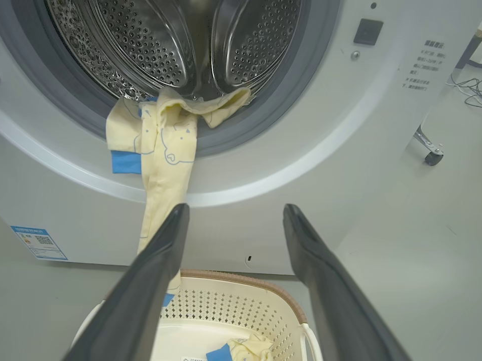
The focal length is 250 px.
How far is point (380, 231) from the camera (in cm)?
68.1
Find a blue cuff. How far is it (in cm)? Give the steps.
Position in the image: (125, 159)
Endpoints: (111, 161), (141, 162)
Apparent span = √((141 - 111)² + (162 - 161)²) = 30 px
Actual span ≈ 3.9 cm
Distance = focal length × actual span / apparent span = 250 × 3.9 / 30 = 32.5 cm
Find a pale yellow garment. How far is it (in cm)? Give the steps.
Position in the image: (158, 137)
Endpoints: (108, 116), (191, 169)
Apparent span = √((191 - 108)² + (169 - 116)²) = 98 px
Actual span ≈ 12.0 cm
Distance = focal length × actual span / apparent span = 250 × 12.0 / 98 = 30.6 cm
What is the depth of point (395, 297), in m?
0.54
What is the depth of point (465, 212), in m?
0.78
